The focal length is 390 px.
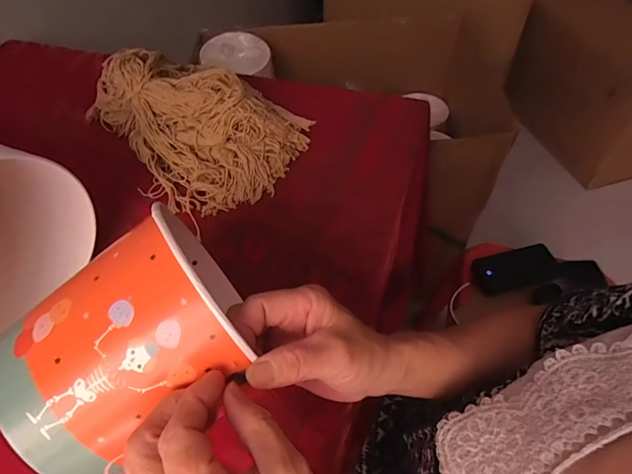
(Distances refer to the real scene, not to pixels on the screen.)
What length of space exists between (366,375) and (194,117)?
1.301ft

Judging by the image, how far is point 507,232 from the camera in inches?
60.52

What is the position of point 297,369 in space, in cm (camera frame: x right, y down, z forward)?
(-1.1, 8.0, 23.4)

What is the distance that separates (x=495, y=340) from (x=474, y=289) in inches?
17.10

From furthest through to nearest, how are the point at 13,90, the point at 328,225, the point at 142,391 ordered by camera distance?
the point at 13,90, the point at 328,225, the point at 142,391

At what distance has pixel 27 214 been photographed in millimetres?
455

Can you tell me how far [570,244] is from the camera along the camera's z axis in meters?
1.56

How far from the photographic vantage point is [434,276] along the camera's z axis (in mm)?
1064

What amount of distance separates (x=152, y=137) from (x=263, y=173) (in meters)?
0.16

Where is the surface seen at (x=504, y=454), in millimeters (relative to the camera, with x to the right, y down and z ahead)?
(108, 124, 222)

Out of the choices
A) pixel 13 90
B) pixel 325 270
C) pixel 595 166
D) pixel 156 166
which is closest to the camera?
pixel 325 270

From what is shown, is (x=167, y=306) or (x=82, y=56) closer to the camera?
(x=167, y=306)

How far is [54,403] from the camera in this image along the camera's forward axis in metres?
0.22

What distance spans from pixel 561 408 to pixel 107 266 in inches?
11.01

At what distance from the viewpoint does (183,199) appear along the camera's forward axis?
1.542 feet

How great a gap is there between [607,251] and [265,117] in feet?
5.40

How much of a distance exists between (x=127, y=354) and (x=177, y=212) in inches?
10.29

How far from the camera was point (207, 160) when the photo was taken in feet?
1.64

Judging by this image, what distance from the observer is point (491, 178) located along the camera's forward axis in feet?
2.57

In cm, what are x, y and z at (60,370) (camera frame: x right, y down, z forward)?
(-14.6, 7.6, 22.1)

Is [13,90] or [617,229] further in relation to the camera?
[617,229]

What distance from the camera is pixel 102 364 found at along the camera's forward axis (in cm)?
22.0

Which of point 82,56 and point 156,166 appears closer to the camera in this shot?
point 156,166
